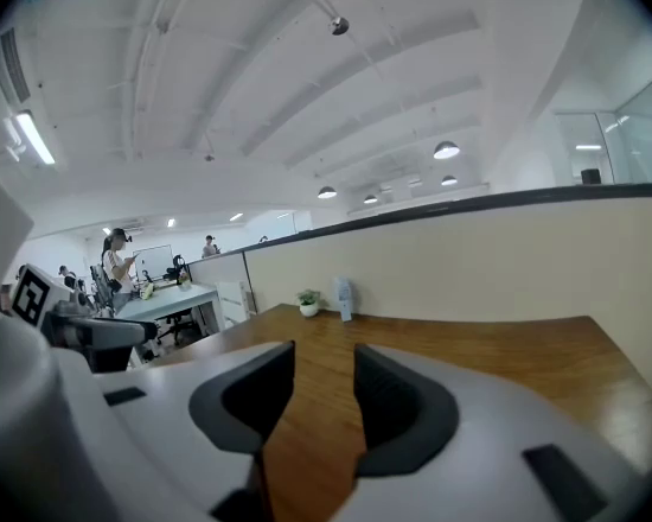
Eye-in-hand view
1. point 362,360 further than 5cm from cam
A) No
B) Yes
B)
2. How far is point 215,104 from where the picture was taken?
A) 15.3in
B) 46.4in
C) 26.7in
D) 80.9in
D)
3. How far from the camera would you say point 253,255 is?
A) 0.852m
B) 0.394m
A)
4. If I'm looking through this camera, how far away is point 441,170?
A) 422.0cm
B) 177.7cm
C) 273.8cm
A)
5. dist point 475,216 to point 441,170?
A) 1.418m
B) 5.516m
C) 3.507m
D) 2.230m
B)
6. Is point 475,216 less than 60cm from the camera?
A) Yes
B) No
A)
